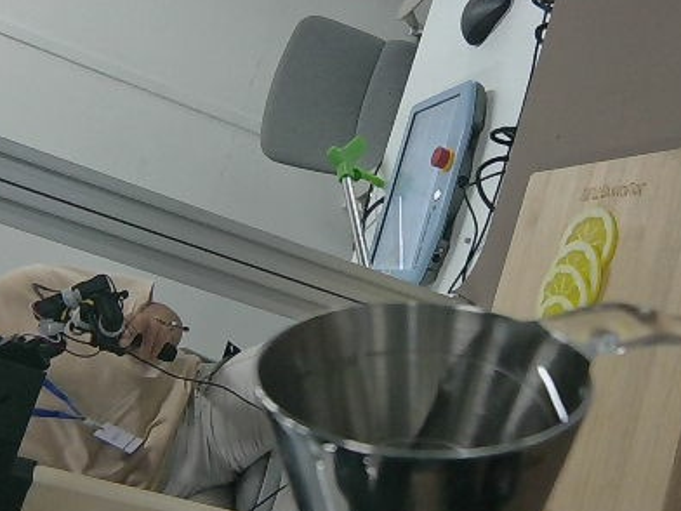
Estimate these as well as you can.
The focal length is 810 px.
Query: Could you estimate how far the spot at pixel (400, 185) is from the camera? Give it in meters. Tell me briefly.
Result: I'd estimate 1.24 metres.
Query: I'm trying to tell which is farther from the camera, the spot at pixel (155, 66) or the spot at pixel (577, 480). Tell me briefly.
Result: The spot at pixel (155, 66).
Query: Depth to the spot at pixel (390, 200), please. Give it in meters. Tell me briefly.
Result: Approximately 1.26 metres.
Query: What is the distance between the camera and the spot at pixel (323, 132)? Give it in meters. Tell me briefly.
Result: 2.10 metres or so.
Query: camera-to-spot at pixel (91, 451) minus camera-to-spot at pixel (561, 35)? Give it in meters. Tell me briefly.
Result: Roughly 0.97 metres farther from the camera.
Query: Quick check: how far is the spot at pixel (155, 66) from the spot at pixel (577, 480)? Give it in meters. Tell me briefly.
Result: That's roughly 2.32 metres.
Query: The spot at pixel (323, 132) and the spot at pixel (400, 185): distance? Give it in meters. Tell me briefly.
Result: 0.89 metres
